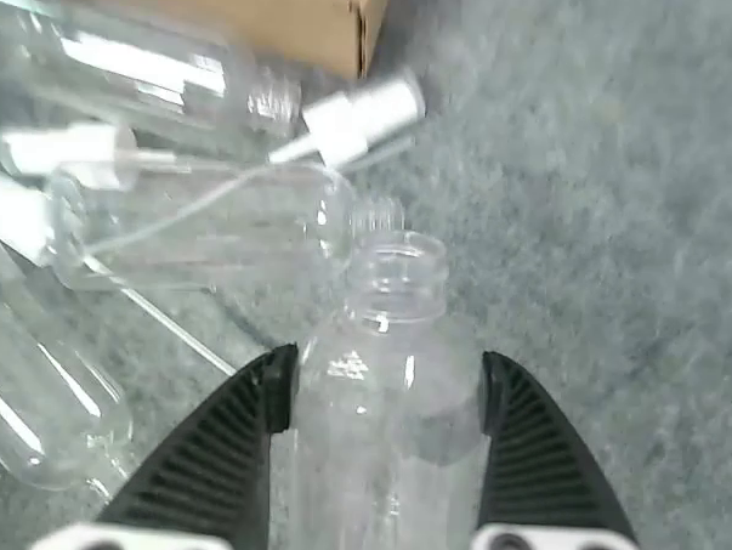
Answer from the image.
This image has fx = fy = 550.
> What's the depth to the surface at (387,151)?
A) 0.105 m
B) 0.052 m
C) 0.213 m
C
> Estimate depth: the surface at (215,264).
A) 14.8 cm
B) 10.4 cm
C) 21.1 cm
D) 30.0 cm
C
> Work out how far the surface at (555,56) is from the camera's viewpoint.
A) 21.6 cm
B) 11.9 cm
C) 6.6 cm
A
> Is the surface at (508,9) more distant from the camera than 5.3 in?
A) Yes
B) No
A
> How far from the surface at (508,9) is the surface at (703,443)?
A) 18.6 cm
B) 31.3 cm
A
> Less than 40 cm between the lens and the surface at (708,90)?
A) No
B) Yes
B
